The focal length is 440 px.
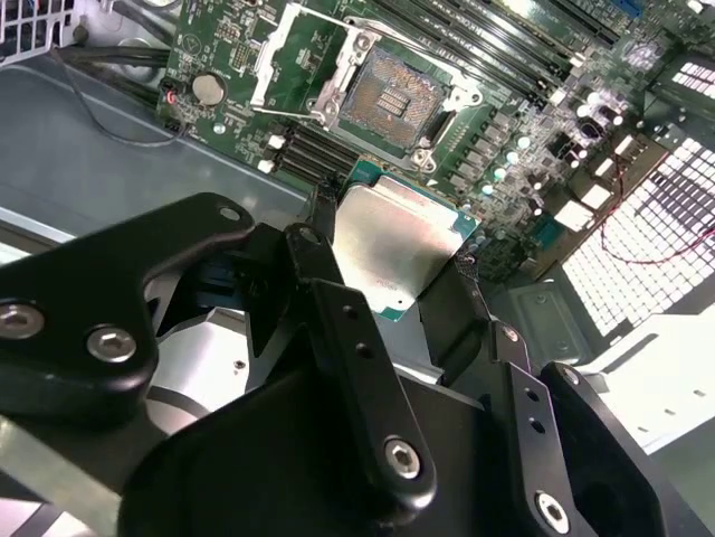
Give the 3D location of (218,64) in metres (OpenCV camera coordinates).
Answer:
(-0.090, -0.132, 0.288)

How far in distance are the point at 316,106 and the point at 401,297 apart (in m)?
0.18

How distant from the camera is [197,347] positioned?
0.41 meters

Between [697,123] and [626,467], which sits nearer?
[626,467]

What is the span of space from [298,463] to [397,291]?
99mm

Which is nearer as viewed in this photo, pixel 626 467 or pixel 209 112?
pixel 626 467

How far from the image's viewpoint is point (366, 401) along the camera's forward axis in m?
0.07

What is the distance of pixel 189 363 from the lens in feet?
1.29

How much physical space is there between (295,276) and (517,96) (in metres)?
0.26

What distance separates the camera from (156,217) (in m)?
0.09

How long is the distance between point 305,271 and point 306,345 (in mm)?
19

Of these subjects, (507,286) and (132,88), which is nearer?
(132,88)

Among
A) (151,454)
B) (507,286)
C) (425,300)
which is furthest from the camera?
(507,286)

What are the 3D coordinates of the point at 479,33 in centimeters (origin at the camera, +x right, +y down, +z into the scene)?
(7.6, -14.4, 27.1)

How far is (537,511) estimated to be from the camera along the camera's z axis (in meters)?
0.07

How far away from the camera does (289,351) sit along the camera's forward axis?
0.09m

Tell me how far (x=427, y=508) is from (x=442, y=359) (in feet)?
0.23

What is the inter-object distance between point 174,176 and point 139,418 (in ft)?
0.80

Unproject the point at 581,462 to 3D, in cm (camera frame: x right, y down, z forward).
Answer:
(5.2, 4.5, 10.0)

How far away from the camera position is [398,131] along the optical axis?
307mm

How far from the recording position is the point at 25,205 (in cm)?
19.4

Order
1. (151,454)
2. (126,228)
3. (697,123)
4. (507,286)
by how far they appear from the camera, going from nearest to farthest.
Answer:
(151,454) < (126,228) < (697,123) < (507,286)

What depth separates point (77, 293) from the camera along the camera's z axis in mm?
68
